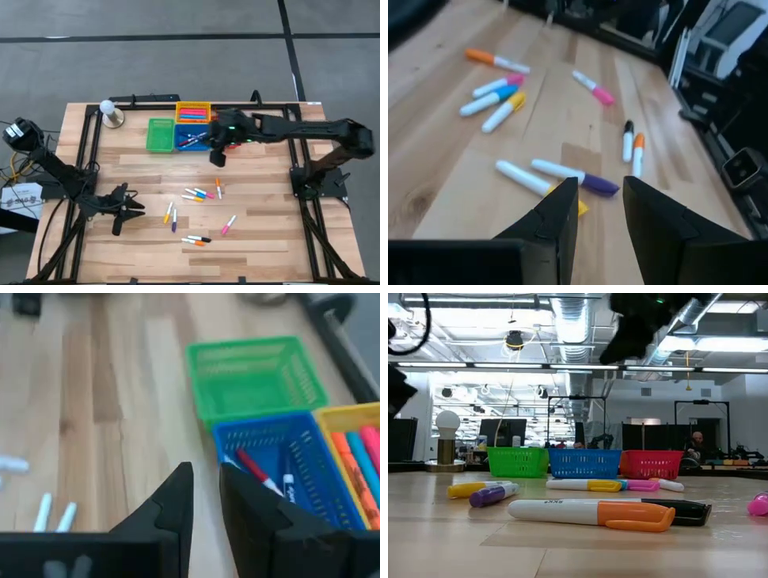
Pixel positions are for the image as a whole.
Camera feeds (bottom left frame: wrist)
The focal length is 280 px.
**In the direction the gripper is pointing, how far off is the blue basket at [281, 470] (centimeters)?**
20.0 cm.

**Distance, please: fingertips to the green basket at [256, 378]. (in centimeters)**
32.3 cm.

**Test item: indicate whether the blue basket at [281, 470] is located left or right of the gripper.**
Right.

